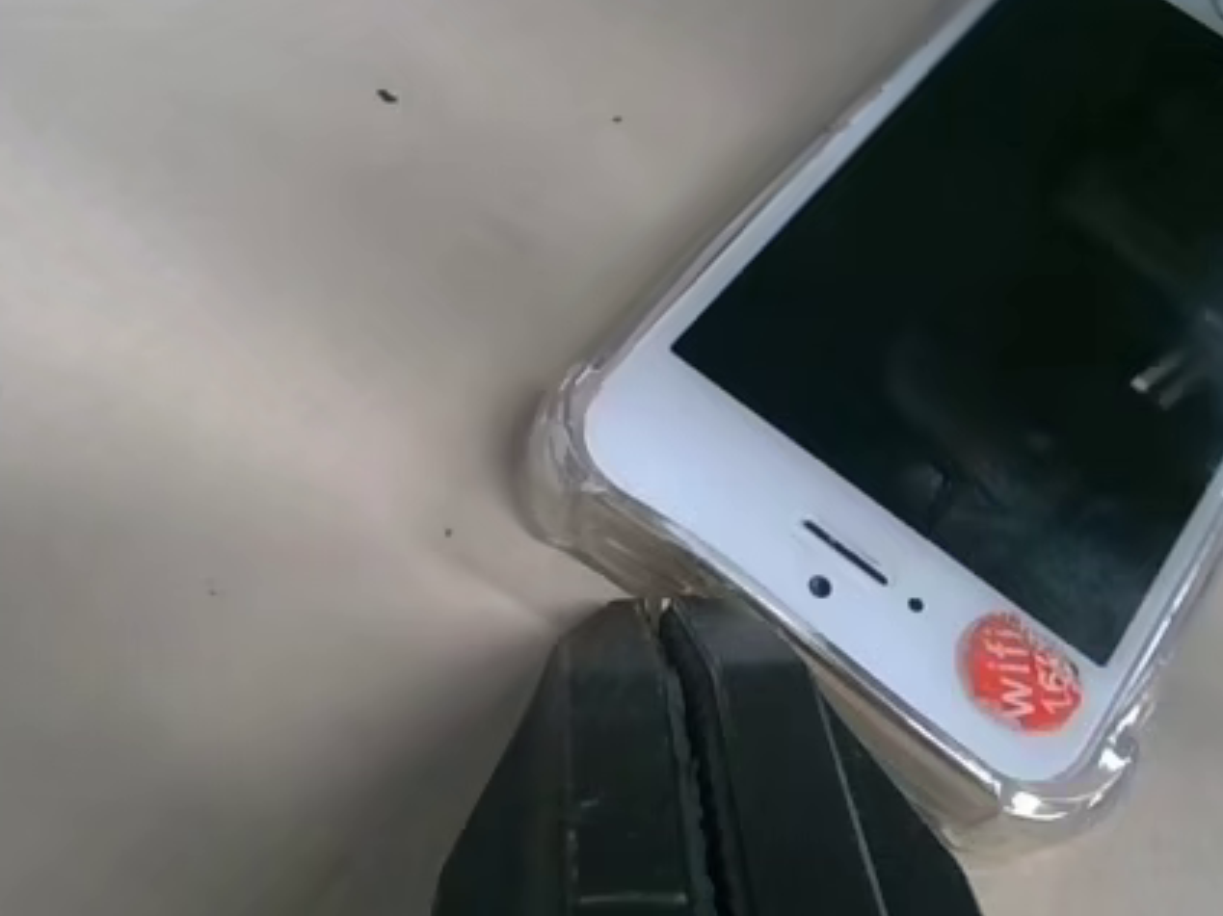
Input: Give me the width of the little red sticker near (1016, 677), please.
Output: 0.5 inches
